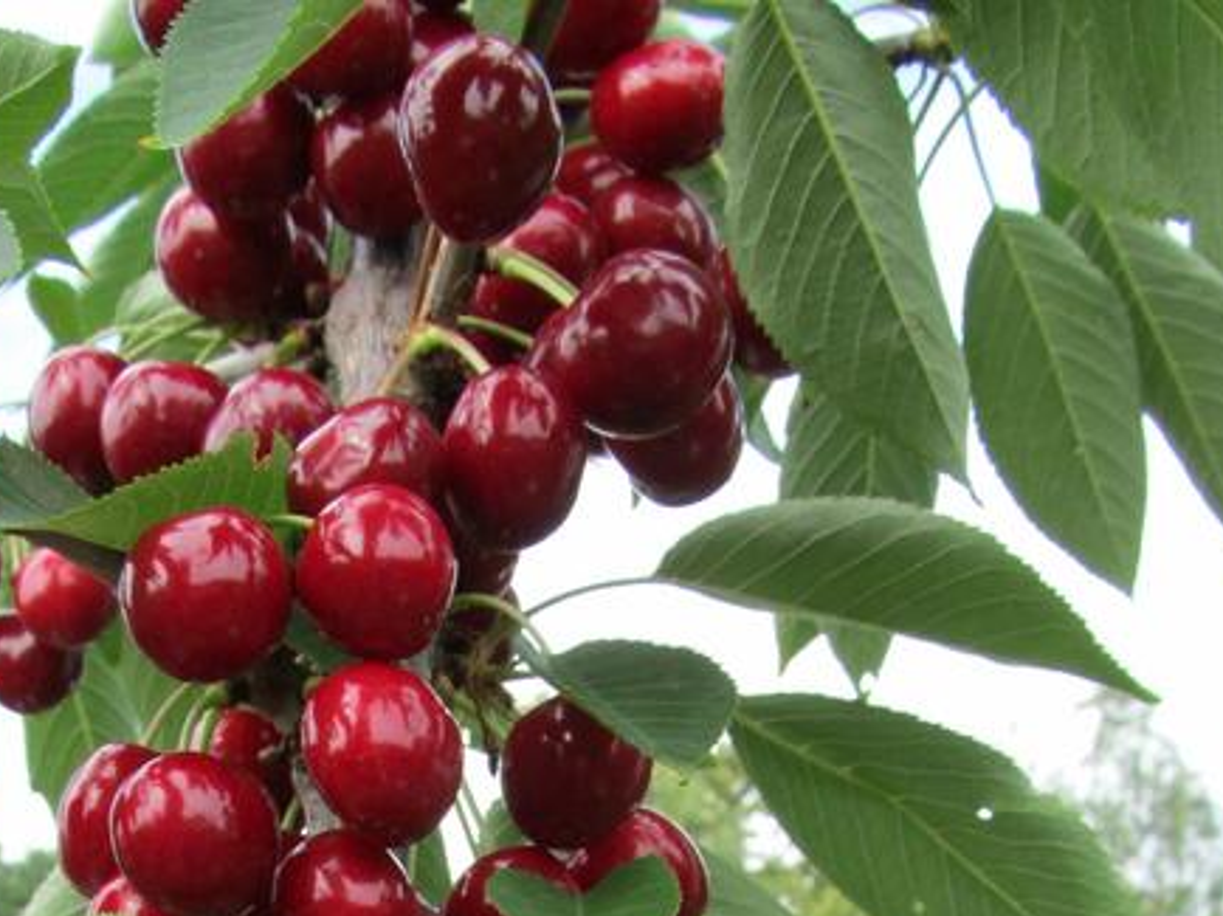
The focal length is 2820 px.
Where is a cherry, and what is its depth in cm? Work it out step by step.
Location: (480, 136)
Endpoints: (480, 35), (480, 240)
Apparent size = 240 − 35 = 205 px
Physical size ≈ 2.6 cm
Distance = focal length × physical size ÷ apparent size = 2820 × 2.6 ÷ 205 = 35.8 cm
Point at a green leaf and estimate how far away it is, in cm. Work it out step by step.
Location: (891, 579)
Endpoints: (688, 534), (1145, 691)
Apparent size = √((1145 − 688)² + (691 − 534)²) = 483 px
Physical size ≈ 6.9 cm
Distance = focal length × physical size ÷ apparent size = 2820 × 6.9 ÷ 483 = 40.3 cm
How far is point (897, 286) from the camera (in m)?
0.383
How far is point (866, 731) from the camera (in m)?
0.429
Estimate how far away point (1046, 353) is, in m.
0.466
